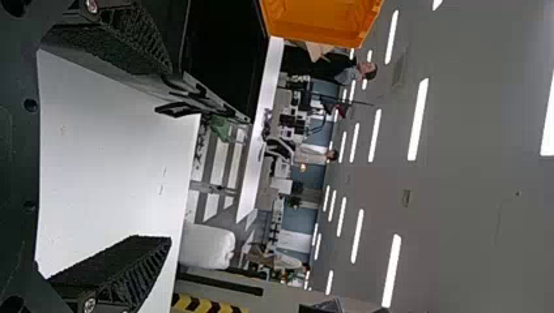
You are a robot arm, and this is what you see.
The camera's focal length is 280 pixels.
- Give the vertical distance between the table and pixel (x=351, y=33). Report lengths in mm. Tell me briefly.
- Relative to the table, the height of pixel (x=351, y=33) is 297 mm.
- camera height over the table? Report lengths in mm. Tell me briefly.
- The camera is 240 mm above the table.
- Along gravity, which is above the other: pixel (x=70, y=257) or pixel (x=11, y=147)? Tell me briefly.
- The one that's higher is pixel (x=11, y=147).
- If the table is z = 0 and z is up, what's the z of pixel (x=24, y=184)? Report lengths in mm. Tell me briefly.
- Measured up from the table, pixel (x=24, y=184) is at 145 mm.
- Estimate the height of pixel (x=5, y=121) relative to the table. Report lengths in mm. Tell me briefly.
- Relative to the table, the height of pixel (x=5, y=121) is 136 mm.
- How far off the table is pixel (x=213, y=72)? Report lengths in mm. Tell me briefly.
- Relative to the table, the height of pixel (x=213, y=72) is 46 mm.
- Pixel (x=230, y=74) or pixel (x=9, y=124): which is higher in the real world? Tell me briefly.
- The one that's higher is pixel (x=9, y=124).
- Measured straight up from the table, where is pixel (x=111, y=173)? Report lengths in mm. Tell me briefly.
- Measured up from the table, pixel (x=111, y=173) is at 0 mm.
